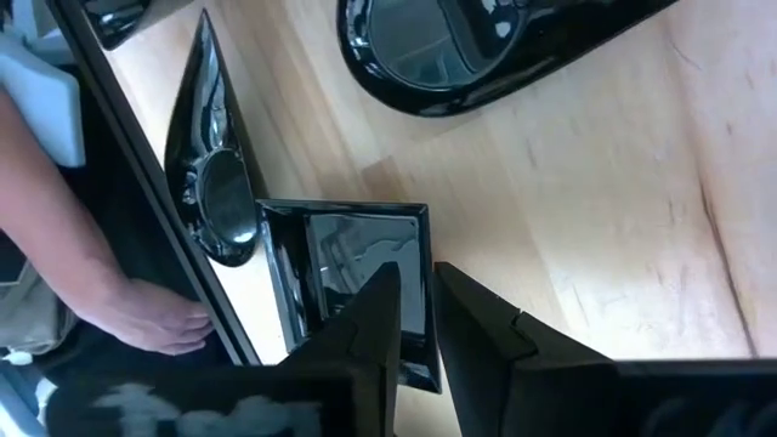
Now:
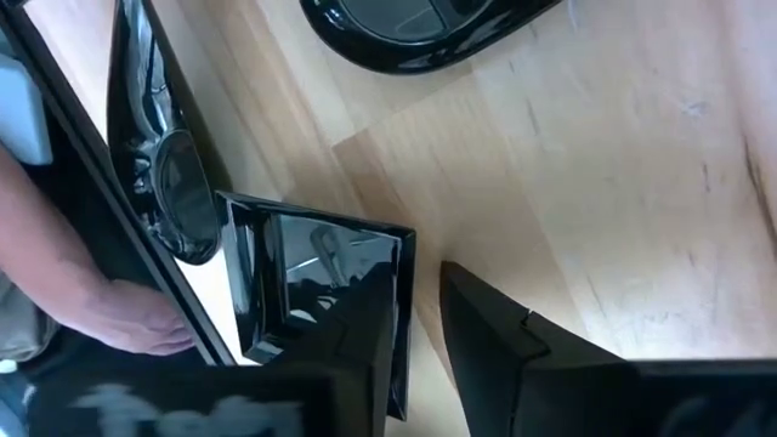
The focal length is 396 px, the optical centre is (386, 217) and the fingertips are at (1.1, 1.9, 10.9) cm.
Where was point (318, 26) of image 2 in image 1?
[356, 71]
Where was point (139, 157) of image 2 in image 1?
[189, 170]
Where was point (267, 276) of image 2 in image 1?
[303, 276]
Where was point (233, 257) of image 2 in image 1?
[271, 258]
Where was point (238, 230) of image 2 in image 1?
[274, 233]
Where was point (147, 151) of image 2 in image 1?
[197, 165]
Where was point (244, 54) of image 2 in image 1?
[288, 86]
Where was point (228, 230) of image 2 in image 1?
[265, 232]
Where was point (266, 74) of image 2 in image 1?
[306, 105]
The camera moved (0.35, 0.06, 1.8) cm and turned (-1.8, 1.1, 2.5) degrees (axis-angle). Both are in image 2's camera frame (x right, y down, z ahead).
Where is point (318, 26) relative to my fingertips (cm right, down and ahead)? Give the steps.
In image 1: (356, 71)
Lens distortion: small
Corrected for the turn = (356, 71) rotated by (1.8, -1.1, -2.5) degrees = (341, 58)
Parallax in y = 58 - 26 = 32 px
Pixels from centre = 58 - 217 = -159 px
Depth = (focal length · move down - pixels from centre · move ahead) / parallax = (396 · 0.06 - (-159) · 1.8) / 32 = (23.76 - (-286.2)) / 32 = 309.96 / 32 = 9.7 cm
Right of the camera = (x - centre x) · depth / focal length = (318 - 386) · 9.7 / 396 = -1.7 cm
Down from the camera = (y - centre y) · depth / focal length = (26 - 217) · 9.7 / 396 = -4.7 cm
From the fingertips = (right, down, depth) - fingertips = (-1.7, -4.7, 9.7) - (1.1, 1.9, 10.9) = (-2.8, -6.6, -1.2) cm
If I closed now, would that point be between the fingertips? no
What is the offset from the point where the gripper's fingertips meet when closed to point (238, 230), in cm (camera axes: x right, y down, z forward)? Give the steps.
In image 1: (274, 233)
Lens distortion: small
Corrected for the turn = (274, 233) rotated by (1.8, -1.1, -2.5) degrees = (266, 226)
Parallax in x = 266 - 238 = 28 px
Pixels from centre = 266 - 386 = -120 px
Depth = (focal length · move right - pixels from centre · move ahead) / parallax = (396 · 0.35 - (-120) · 1.8) / 28 = (138.6 - (-216)) / 28 = 354.6 / 28 = 12.7 cm
Right of the camera = (x - centre x) · depth / focal length = (238 - 386) · 12.7 / 396 = -4.7 cm
Down from the camera = (y - centre y) · depth / focal length = (230 - 217) · 12.7 / 396 = 0.4 cm
From the fingertips = (right, down, depth) - fingertips = (-4.7, 0.4, 12.7) - (1.1, 1.9, 10.9) = (-5.8, -1.5, 1.8) cm
If I closed now, would that point be between the fingertips? no
